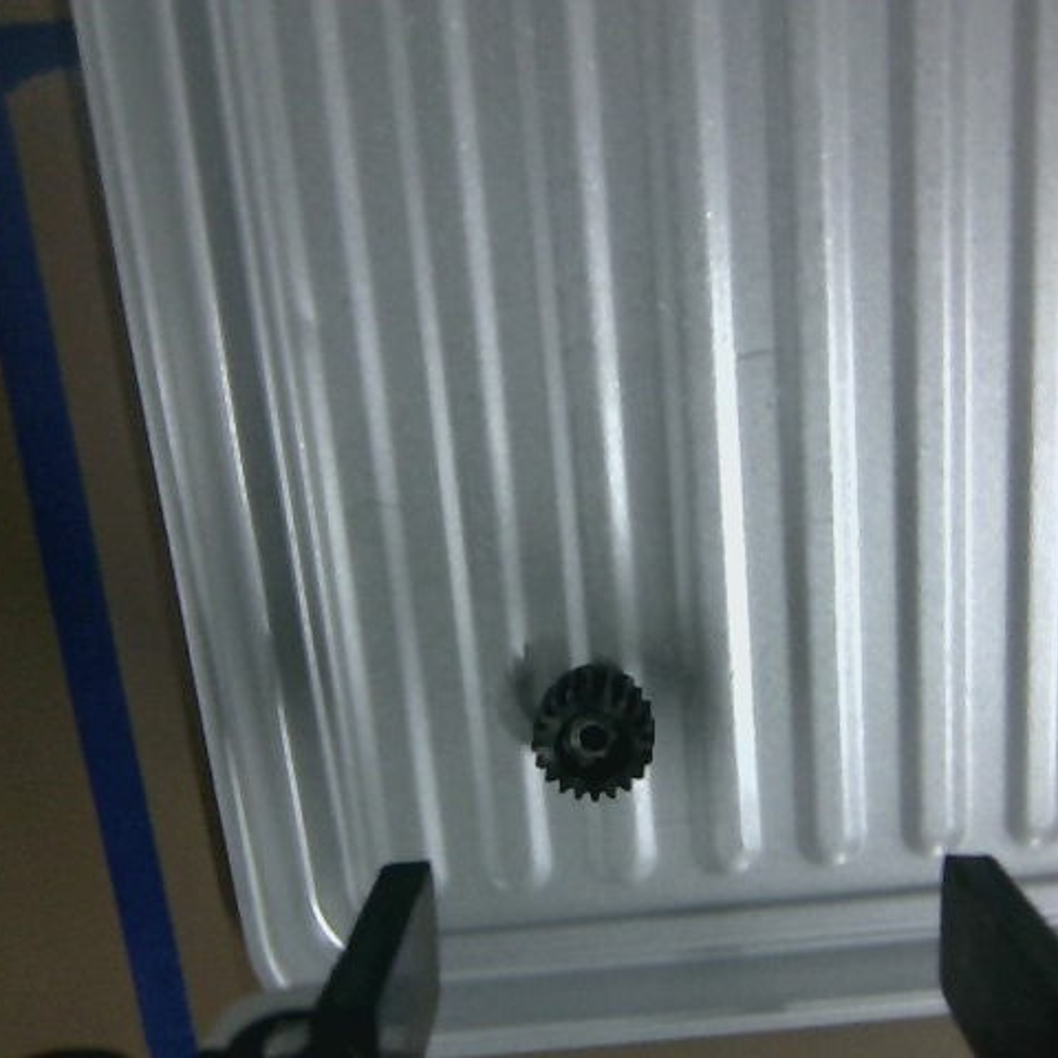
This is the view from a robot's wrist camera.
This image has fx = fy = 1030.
How much is the width of the gear seen at (591,739)? No need to be exact. Answer: 22 mm
How far into the scene is the gear seen at (591,739), counting from the camera? No need to be exact. Answer: 182 mm
